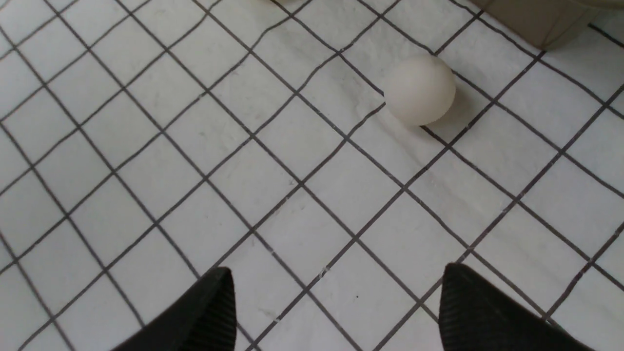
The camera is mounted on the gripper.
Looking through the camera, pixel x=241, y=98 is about 27 cm away.
